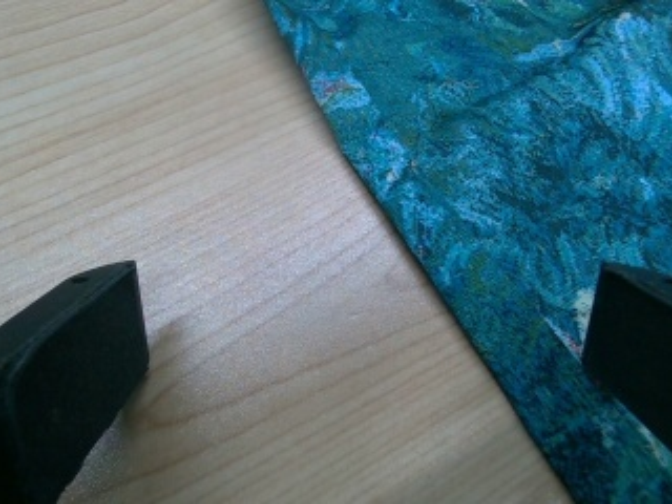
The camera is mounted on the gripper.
I'd like the distance from the camera to the surface at [320, 276]. 0.11 m
What's the camera's distance to the surface at [334, 437]? 0.09 m
Can you tell how far the surface at [240, 118] is from the camera? 0.13 m
Between the surface at [34, 311] and the surface at [280, 303], what's closest to the camera? the surface at [34, 311]
Which one is more in the foreground, the surface at [660, 301] or the surface at [502, 34]? the surface at [660, 301]
